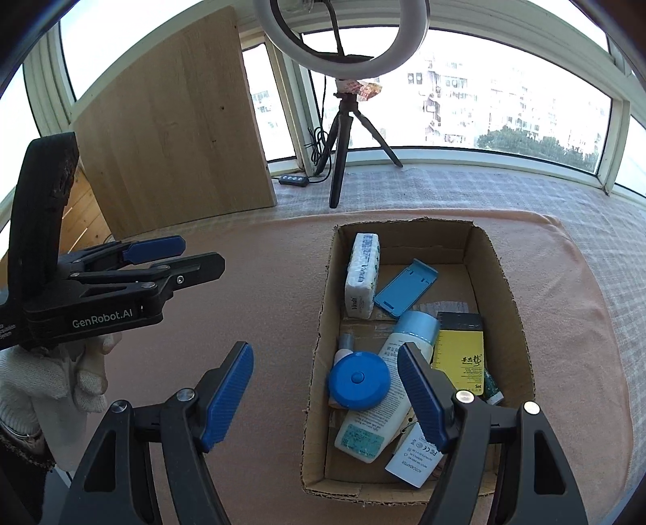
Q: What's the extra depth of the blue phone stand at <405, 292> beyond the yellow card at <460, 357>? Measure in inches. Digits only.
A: 2.7
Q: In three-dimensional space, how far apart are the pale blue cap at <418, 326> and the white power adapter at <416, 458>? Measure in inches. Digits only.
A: 4.7
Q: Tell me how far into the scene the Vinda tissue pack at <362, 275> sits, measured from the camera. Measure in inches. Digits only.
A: 8.9
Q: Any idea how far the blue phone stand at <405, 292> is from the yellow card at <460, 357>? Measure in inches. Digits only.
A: 3.7
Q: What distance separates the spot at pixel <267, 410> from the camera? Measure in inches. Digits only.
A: 8.7
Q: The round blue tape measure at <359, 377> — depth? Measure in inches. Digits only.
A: 7.3
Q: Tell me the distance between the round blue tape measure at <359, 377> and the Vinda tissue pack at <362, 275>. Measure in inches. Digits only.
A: 3.6
